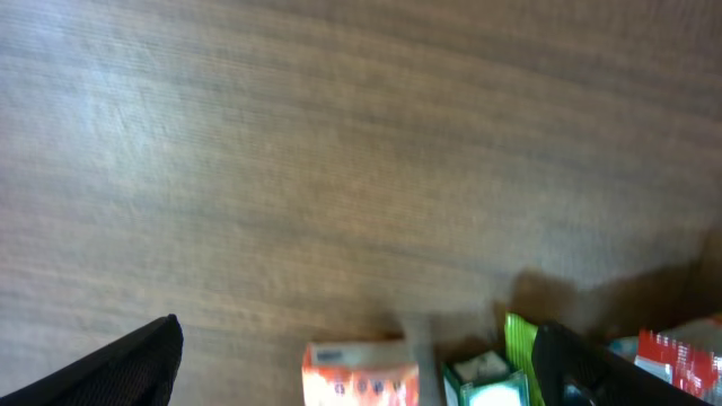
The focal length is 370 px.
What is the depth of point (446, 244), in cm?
18.3
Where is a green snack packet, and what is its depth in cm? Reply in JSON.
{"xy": [520, 331], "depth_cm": 17.3}
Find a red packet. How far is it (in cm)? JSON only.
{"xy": [359, 373], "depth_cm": 15.9}
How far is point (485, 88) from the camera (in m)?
0.174
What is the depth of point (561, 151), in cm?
17.9
